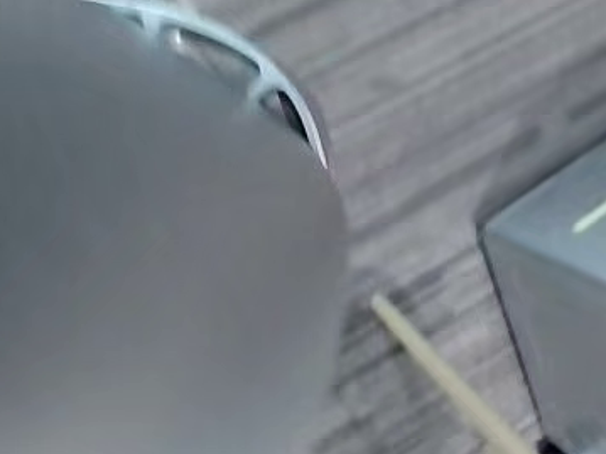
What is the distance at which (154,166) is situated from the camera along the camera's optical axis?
165mm

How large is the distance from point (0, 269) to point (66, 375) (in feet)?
0.09

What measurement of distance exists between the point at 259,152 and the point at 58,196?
88mm

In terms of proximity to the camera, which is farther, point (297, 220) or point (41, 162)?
point (297, 220)

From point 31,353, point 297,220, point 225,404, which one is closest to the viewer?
point 31,353

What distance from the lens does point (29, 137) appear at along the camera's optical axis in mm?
152

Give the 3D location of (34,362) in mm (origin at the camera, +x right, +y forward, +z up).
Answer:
(-50, 95, -25)

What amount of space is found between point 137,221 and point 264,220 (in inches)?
2.06

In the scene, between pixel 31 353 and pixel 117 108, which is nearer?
pixel 31 353

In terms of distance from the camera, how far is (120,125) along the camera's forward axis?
17.0 cm

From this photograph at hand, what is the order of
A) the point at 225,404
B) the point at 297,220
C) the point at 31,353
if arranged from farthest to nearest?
the point at 297,220
the point at 225,404
the point at 31,353

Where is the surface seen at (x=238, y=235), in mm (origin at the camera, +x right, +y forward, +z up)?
(-22, 170, -3)

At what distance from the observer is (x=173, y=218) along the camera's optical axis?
154 mm

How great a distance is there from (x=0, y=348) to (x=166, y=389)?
3.9 centimetres

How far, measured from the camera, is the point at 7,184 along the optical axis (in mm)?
143

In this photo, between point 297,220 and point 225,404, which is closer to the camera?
point 225,404

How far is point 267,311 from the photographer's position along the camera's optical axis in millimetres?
164

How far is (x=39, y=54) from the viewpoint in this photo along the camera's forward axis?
0.15 m

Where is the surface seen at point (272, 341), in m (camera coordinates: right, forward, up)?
(-0.010, 0.160, -0.036)

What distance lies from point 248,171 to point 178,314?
7.1 cm

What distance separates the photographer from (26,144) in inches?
5.97

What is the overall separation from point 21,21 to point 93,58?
0.94 inches

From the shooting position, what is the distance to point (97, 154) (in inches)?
5.92
